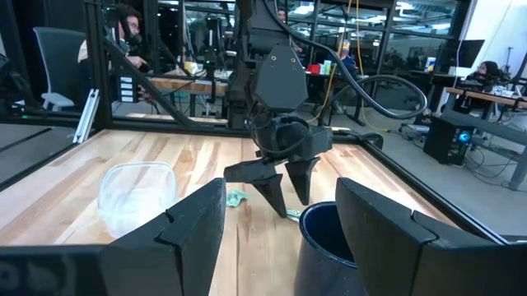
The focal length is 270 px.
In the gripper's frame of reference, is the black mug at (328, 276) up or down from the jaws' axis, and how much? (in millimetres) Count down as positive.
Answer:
91
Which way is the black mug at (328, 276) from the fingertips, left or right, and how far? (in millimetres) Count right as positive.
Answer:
35
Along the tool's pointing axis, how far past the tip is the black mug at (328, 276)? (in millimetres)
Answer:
43
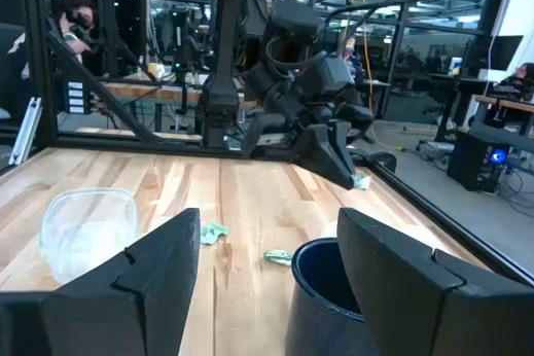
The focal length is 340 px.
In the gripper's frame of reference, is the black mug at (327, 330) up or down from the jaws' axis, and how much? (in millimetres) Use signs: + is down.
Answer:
90
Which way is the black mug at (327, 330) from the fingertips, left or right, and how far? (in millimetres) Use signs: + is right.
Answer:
35
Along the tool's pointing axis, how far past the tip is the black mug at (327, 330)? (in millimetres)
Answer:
43
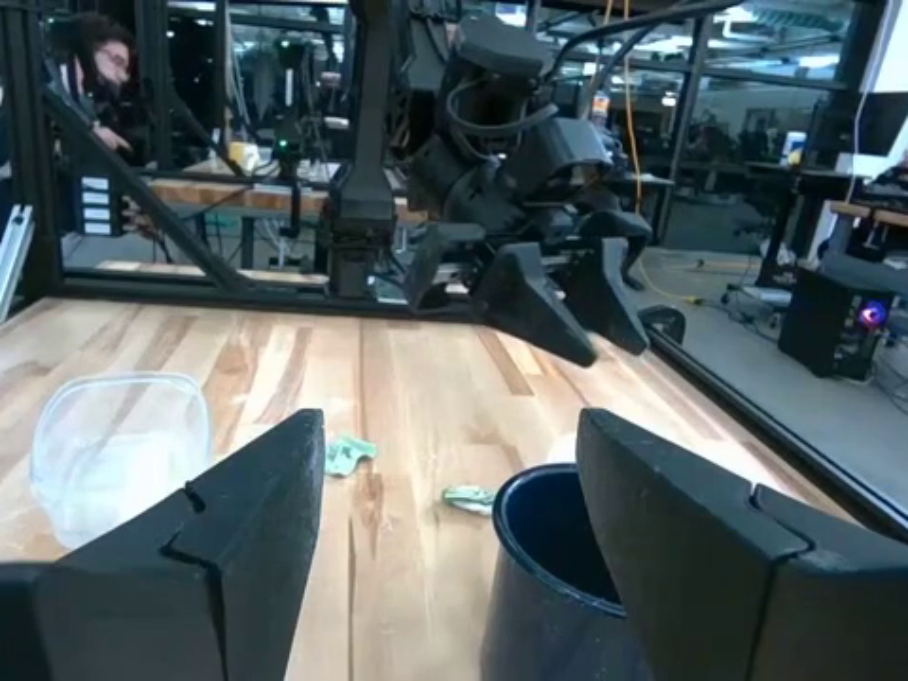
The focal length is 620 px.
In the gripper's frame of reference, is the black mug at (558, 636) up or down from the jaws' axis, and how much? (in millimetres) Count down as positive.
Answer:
92
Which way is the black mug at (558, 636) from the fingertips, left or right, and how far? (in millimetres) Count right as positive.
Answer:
35
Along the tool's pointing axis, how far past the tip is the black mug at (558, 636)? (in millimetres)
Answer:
43
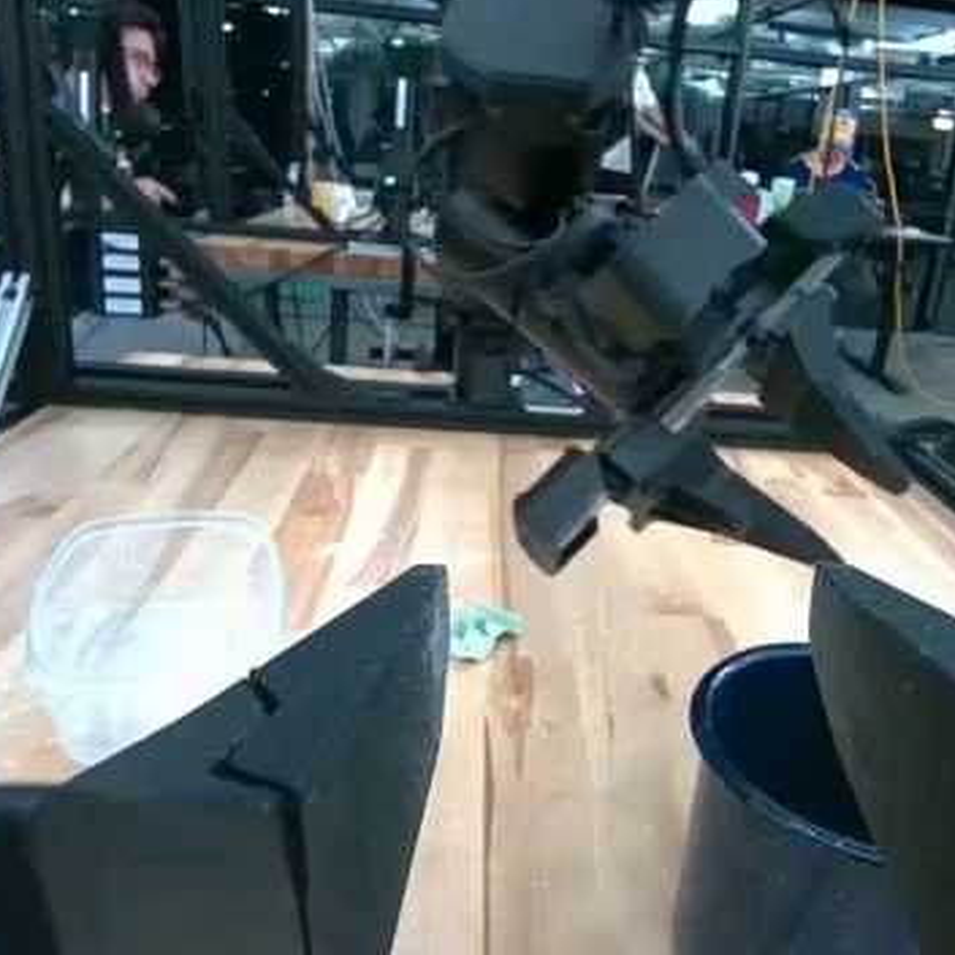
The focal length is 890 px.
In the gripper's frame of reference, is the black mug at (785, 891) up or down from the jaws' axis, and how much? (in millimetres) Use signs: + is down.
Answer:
104
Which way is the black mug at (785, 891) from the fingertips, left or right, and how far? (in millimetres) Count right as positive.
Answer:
39
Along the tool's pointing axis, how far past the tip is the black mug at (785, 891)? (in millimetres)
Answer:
55
